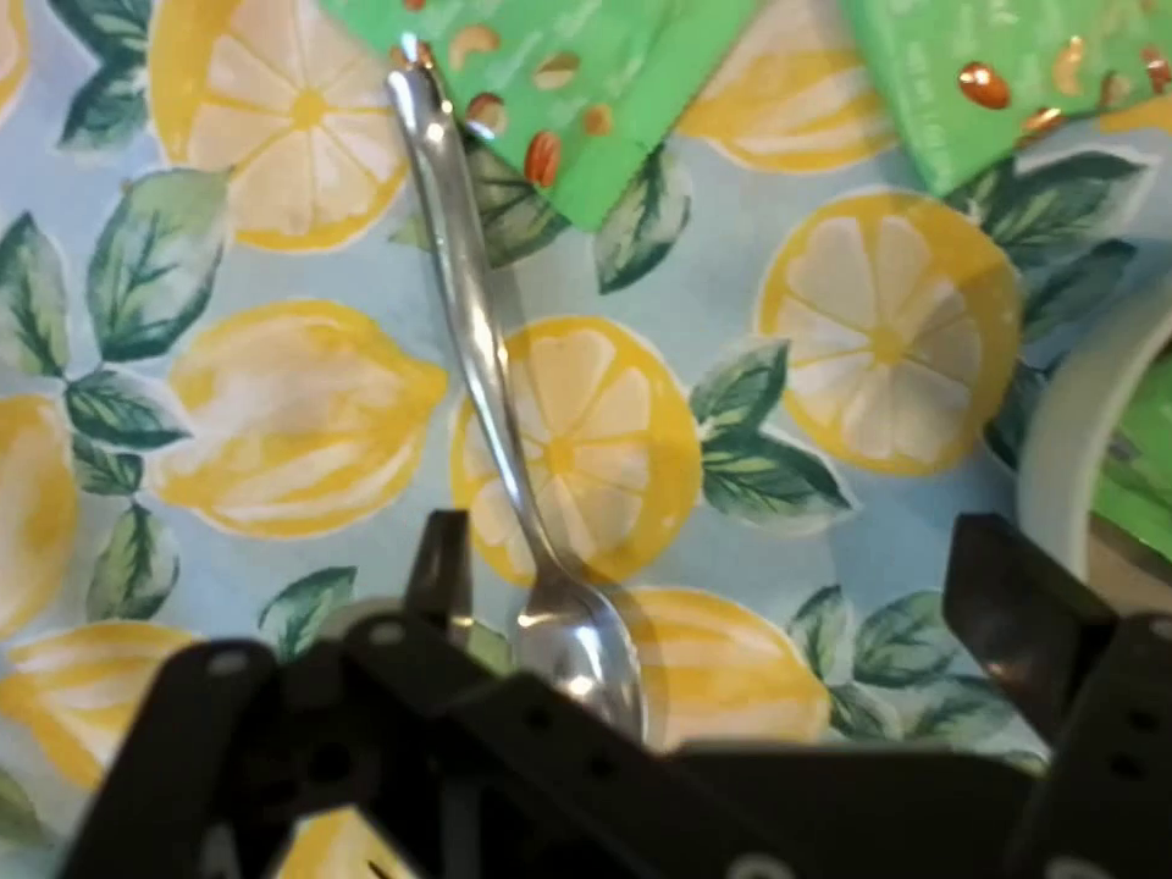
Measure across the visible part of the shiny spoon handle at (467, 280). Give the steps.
Real span ≈ 14.2 cm
Endpoints: (413, 64), (540, 569)
Apparent span = √((540 - 413)² + (569 - 64)²) = 521 px
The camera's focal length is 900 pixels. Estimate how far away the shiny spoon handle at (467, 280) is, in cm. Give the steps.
Distance from the camera = focal length × real span / apparent span = 900 × 14.2 / 521 = 24.5 cm
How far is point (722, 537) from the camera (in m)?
0.26
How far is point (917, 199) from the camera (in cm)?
24.3
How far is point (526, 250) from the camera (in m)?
0.25
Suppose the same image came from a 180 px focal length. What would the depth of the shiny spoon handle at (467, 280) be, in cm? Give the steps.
Distance from the camera = focal length × real span / apparent span = 180 × 14.2 / 521 = 4.9 cm
